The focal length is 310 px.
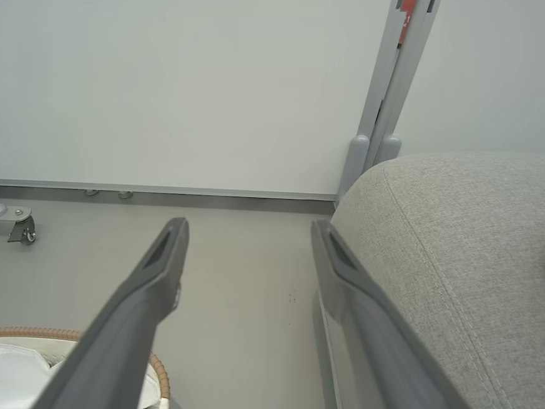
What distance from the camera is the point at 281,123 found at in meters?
0.642

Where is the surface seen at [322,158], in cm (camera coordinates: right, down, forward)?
(10.9, -10.1, 70.0)

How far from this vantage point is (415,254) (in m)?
0.299

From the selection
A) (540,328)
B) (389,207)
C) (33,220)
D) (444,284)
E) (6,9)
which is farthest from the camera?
(33,220)

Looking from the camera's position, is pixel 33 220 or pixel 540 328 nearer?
pixel 540 328

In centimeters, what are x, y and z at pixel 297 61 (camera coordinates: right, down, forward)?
(4.6, -26.1, 56.9)

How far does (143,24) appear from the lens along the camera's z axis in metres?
0.513

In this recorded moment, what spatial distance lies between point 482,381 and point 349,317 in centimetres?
20.0

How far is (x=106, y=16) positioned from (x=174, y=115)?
0.207 meters

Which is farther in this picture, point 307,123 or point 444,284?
point 307,123

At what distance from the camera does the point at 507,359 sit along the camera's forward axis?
0.704ft

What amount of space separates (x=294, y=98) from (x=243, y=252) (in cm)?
34.5

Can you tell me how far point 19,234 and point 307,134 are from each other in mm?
665

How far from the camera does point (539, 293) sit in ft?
0.785

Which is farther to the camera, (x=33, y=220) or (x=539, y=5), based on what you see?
(x=33, y=220)

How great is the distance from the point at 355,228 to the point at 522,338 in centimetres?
18.9

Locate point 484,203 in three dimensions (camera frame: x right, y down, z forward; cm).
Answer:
(20.3, -0.1, 31.7)

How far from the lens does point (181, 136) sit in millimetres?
650

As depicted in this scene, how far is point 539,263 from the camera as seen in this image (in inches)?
10.12

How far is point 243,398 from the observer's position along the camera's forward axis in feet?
1.543

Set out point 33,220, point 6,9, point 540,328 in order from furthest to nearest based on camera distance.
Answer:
point 33,220, point 6,9, point 540,328

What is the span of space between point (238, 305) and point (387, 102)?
49.2cm

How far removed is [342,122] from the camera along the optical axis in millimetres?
650
